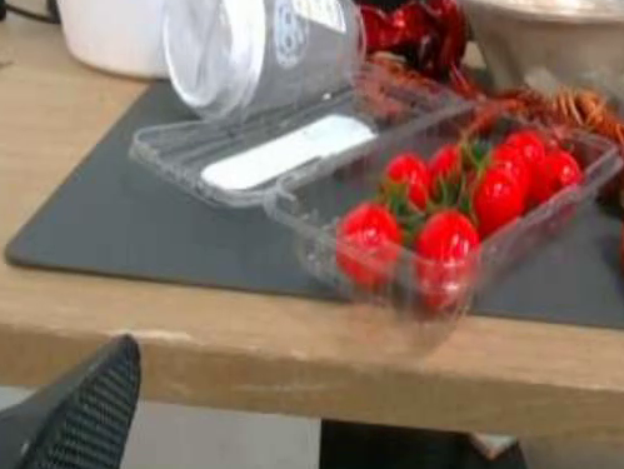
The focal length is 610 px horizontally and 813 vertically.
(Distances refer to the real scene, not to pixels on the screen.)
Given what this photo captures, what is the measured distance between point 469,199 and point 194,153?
0.148 m

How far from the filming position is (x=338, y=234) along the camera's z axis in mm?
236

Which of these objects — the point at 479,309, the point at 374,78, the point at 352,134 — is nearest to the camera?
the point at 479,309

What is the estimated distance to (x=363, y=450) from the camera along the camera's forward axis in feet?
3.845

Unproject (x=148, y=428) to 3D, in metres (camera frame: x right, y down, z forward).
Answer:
(-0.276, 0.251, 1.036)

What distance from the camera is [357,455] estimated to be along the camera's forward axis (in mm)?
1160

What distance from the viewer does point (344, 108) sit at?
0.414 m

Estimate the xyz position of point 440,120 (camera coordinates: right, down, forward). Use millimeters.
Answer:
(78, -50, 362)

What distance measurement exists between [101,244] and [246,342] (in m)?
0.086

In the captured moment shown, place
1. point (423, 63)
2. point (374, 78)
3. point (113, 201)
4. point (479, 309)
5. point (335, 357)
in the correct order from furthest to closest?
point (423, 63) → point (374, 78) → point (113, 201) → point (479, 309) → point (335, 357)

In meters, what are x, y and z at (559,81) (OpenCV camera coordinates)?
(0.190, -0.086, 0.457)

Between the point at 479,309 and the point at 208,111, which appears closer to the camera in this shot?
the point at 479,309

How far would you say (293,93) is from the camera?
1.330 feet

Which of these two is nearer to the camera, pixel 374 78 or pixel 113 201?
pixel 113 201

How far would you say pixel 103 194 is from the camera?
308mm

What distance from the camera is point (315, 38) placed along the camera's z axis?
418mm

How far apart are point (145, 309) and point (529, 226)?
154 millimetres

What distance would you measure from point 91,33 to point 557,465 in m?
1.193

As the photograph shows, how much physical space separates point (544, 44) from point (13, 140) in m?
0.361

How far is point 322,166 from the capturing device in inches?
11.15

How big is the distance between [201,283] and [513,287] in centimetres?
13.6

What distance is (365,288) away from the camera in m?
0.237

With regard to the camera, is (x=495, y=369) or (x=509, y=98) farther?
(x=509, y=98)
